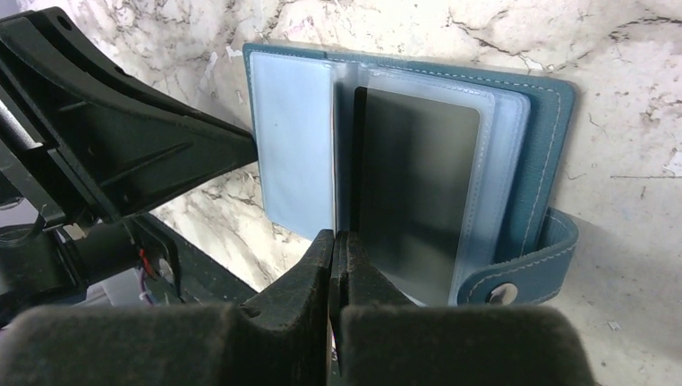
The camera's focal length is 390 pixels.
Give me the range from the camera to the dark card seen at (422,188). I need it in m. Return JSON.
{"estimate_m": 0.157}
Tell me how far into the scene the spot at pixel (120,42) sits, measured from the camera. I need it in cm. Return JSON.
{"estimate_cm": 32.8}
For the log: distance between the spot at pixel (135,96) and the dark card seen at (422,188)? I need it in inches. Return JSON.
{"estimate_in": 6.3}
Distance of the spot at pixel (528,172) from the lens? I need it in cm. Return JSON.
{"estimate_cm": 12.9}
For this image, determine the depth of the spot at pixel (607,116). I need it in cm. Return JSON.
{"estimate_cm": 10.8}
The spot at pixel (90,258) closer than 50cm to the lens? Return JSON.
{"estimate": true}
